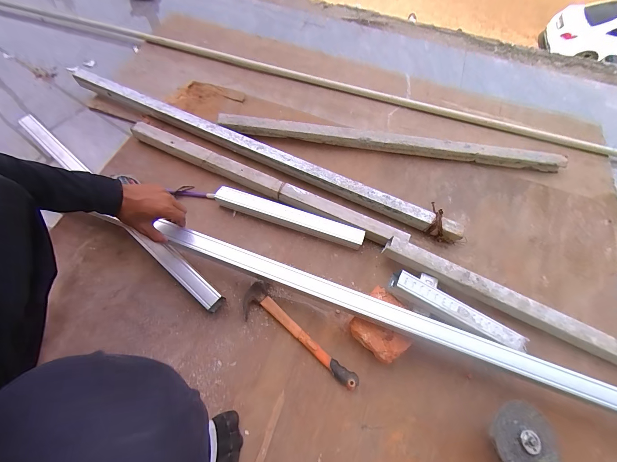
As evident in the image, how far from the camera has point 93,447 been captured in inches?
5.40

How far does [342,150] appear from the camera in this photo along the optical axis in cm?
73.3

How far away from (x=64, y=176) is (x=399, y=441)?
26.40 inches

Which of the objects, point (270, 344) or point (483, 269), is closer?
point (270, 344)

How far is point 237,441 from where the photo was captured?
0.452m

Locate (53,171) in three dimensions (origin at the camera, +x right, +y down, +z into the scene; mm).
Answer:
(-360, -85, 391)

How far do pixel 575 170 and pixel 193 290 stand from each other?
1.029 meters

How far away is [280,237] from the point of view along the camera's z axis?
626 millimetres

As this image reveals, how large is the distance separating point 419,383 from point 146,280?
1.885 feet

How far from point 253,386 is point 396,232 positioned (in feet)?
1.369

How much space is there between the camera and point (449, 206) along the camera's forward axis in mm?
684

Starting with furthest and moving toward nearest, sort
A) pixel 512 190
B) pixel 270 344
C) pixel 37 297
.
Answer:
pixel 512 190 > pixel 270 344 > pixel 37 297

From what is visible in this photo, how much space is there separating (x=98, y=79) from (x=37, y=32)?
49.1cm

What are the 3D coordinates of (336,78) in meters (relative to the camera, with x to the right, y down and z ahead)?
(0.090, -0.495, 0.895)

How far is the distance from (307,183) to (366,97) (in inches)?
15.69

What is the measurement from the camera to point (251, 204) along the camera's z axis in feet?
2.028

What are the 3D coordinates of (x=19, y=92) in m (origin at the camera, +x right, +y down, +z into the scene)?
(-0.886, -0.426, 0.848)

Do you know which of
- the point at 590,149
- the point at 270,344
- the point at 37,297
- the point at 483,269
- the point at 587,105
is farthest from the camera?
the point at 587,105

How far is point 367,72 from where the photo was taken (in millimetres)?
857

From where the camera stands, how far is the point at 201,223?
64.8 centimetres

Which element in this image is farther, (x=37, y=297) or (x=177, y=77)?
(x=177, y=77)

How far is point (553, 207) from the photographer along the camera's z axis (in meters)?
0.690

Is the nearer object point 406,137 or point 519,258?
point 519,258
